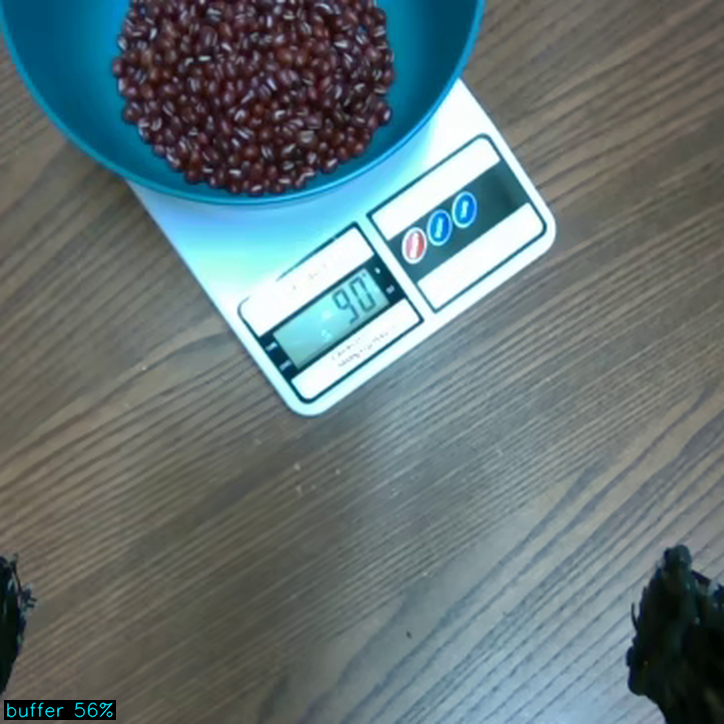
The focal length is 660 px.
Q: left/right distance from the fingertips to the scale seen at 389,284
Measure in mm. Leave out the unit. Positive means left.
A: -22
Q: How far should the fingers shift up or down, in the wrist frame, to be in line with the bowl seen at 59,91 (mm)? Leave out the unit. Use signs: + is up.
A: +57
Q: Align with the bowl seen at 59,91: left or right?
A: left
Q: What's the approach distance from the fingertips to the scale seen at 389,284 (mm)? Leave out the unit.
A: 216
